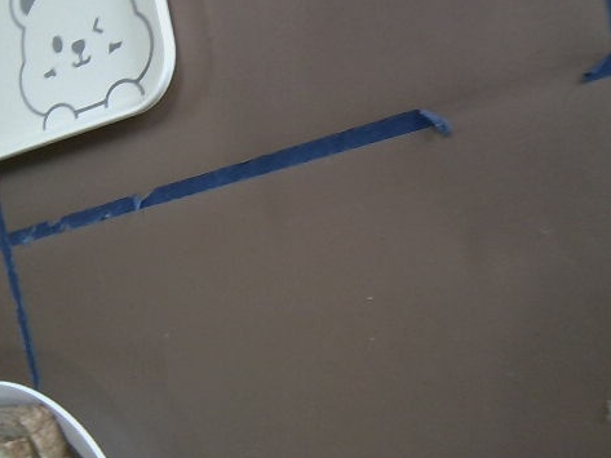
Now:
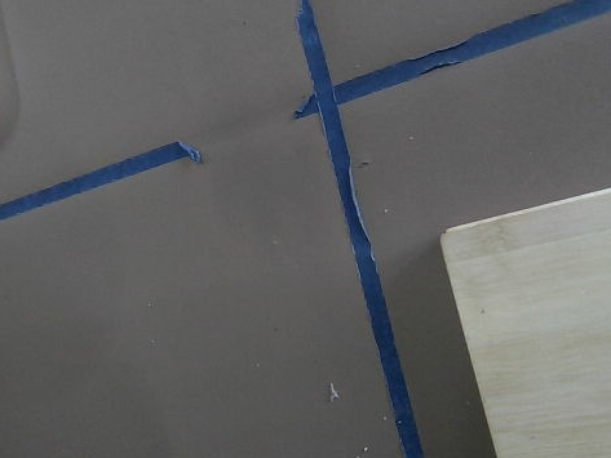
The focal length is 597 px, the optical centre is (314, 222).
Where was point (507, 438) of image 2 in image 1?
out of view
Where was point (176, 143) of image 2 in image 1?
[416, 111]
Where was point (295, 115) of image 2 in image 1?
[585, 77]
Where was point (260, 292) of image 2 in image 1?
[520, 290]
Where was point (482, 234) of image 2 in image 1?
out of view
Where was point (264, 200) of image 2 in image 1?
[532, 181]
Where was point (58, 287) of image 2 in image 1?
[256, 272]
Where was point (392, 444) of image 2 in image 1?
out of view
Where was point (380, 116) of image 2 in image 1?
out of view
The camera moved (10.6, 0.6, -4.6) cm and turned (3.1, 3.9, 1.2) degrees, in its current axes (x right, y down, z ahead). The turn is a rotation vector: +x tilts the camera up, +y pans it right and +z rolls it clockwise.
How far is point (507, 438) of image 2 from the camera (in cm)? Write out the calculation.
In image 1: out of view, so can't triangulate
Depth by eye: about 26.5 cm
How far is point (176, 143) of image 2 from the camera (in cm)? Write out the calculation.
In image 1: (416, 111)
Lens distortion: small
Corrected for the turn = (416, 111) rotated by (-3.1, -3.9, -1.2) degrees = (372, 143)
Parallax in x = 372 - 176 = 196 px
Pixels from centre = 372 - 314 = 58 px
Depth = (focal length * move right - pixels from centre * move ahead) / parallax = (597 * 10.6 - 58 * (-4.6)) / 196 = (6328.2 - (-266.8)) / 196 = 6595 / 196 = 33.6 cm
